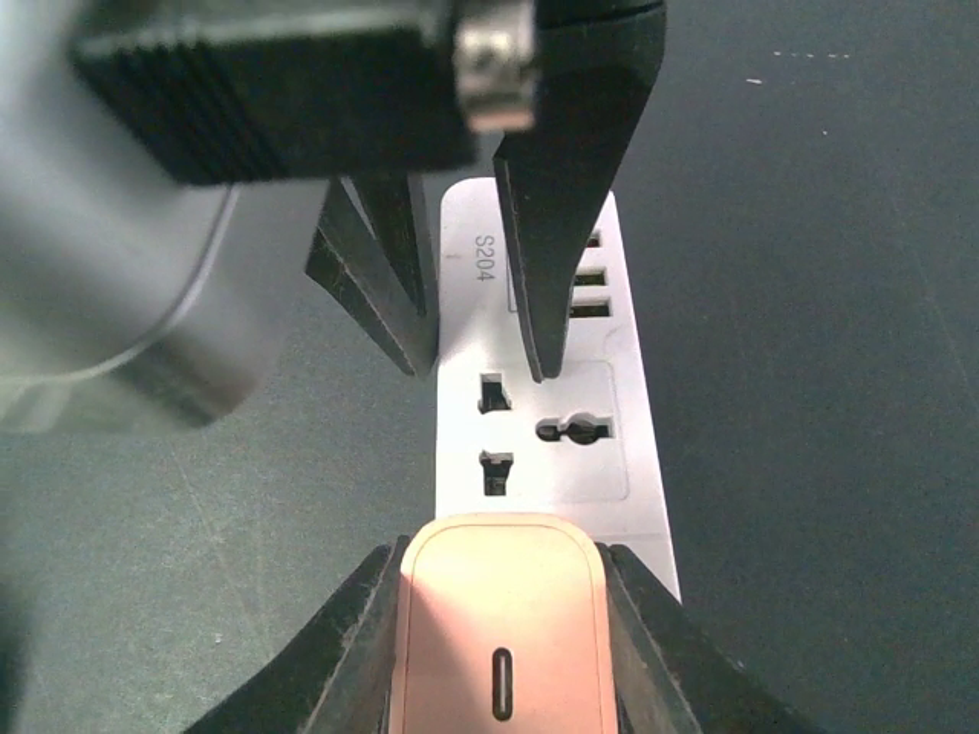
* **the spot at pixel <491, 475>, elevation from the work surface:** 2.7 cm.
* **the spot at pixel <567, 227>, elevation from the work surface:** 8.4 cm.
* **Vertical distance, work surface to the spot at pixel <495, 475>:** 2.7 cm.
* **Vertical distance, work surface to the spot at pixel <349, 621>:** 8.4 cm.
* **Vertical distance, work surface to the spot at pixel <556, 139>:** 10.0 cm.
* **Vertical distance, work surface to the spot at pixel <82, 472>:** 0.0 cm.
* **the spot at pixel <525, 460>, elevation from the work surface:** 3.1 cm.
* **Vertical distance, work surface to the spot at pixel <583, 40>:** 11.3 cm.
